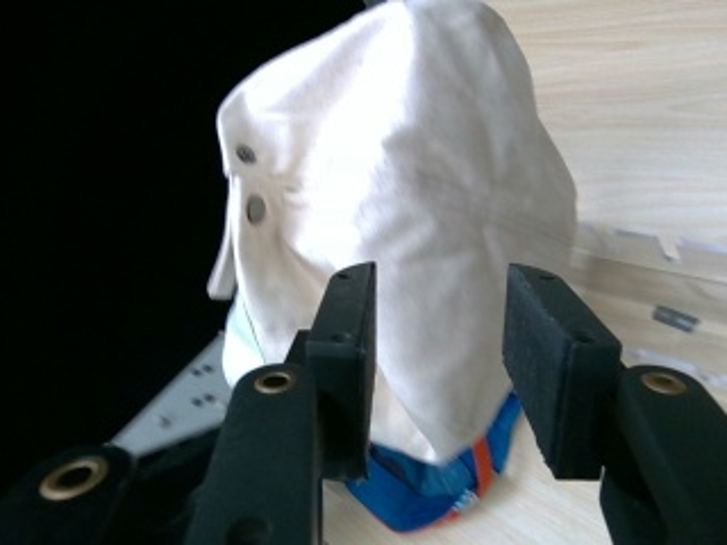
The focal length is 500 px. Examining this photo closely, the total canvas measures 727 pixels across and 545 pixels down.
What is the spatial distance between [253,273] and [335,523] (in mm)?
330

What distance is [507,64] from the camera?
7.98 inches

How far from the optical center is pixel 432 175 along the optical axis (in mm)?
184

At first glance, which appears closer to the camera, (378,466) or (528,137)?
(528,137)

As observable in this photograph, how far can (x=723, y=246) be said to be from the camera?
0.295 meters

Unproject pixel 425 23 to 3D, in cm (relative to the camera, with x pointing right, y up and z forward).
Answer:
(2.4, 9.4, 18.5)

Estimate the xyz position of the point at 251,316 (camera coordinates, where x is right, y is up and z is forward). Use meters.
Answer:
(-0.048, -0.019, 0.219)

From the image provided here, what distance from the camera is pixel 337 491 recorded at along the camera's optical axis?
0.461m

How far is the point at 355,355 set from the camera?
0.244 feet

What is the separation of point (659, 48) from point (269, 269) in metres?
0.344

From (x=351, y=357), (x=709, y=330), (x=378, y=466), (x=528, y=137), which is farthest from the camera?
(x=378, y=466)

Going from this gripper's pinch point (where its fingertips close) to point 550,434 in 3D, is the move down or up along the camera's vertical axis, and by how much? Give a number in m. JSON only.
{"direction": "down", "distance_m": 0.019}

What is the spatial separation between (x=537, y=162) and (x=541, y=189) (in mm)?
13

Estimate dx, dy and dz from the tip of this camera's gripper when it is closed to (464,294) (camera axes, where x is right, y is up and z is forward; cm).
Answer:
(2.2, -0.2, 7.9)

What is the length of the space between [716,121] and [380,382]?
0.963 ft

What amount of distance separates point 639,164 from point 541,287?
317mm

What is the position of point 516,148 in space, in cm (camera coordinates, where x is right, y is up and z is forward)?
(6.5, 5.2, 20.4)

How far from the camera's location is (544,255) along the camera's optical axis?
0.746 ft

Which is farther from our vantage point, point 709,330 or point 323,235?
point 709,330

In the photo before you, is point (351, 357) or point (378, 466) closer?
point (351, 357)

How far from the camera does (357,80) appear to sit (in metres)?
0.196

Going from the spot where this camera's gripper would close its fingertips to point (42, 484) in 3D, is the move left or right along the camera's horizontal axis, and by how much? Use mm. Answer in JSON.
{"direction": "left", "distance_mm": 53}

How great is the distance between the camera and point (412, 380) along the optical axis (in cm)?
18.9

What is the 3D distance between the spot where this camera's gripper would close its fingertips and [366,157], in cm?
8.9

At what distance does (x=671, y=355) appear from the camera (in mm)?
299

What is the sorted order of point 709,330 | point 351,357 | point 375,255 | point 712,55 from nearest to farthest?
point 351,357 → point 375,255 → point 709,330 → point 712,55
